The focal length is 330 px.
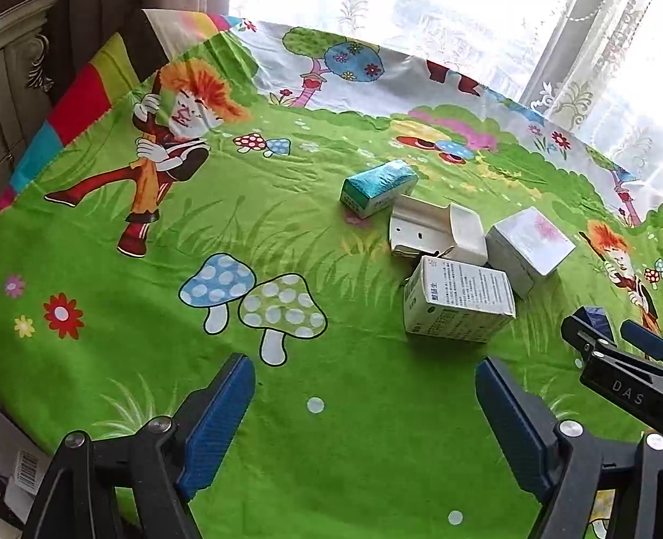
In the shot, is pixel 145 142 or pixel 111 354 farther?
pixel 145 142

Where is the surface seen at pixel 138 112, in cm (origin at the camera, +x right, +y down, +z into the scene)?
(-20.3, -15.9, 27.6)

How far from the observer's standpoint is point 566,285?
285 mm

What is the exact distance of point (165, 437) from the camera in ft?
0.231

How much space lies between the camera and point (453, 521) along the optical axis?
0.483ft

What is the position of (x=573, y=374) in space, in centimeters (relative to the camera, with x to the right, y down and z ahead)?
(20.5, 9.2, 22.1)

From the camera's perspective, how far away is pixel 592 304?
27.7 centimetres

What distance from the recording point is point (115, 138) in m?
0.263

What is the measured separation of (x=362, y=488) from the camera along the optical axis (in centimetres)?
15.7

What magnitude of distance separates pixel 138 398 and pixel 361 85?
49.9cm

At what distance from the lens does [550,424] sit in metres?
0.069

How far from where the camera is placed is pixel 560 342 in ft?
0.787

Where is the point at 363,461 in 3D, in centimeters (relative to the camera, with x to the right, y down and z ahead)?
(1.6, 11.0, 16.8)

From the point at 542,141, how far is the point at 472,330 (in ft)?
1.475

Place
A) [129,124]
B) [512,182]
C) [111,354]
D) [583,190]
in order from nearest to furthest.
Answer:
[111,354]
[129,124]
[512,182]
[583,190]

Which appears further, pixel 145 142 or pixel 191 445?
pixel 145 142

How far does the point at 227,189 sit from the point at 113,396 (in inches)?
7.71

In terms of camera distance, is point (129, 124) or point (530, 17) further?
point (530, 17)

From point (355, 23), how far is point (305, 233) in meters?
0.442

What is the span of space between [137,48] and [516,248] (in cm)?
42.2

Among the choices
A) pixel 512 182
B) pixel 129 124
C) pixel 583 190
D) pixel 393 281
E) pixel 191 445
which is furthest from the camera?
pixel 583 190

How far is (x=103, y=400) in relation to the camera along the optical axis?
15.1cm

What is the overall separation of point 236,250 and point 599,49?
0.674m
